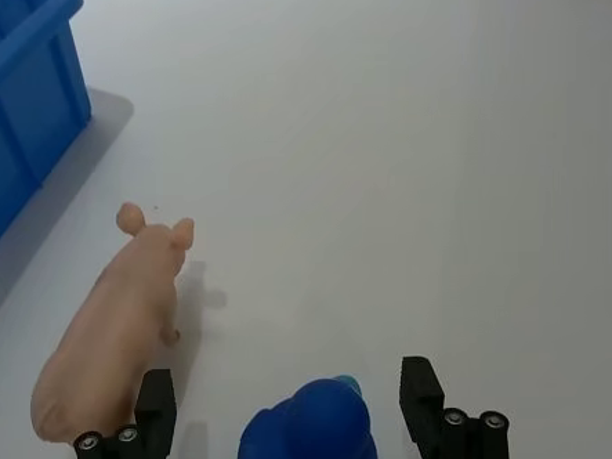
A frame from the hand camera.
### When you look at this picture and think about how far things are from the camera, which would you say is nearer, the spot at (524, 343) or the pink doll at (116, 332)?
pink doll at (116, 332)

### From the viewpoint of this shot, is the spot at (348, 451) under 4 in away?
No

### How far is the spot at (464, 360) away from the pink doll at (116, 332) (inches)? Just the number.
5.3

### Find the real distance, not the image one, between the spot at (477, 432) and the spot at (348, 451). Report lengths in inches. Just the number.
1.4

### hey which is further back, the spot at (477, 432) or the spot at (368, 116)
spot at (368, 116)

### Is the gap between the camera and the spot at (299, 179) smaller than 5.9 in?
No

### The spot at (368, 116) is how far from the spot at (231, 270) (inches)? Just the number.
5.1

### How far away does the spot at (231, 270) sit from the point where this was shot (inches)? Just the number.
9.3

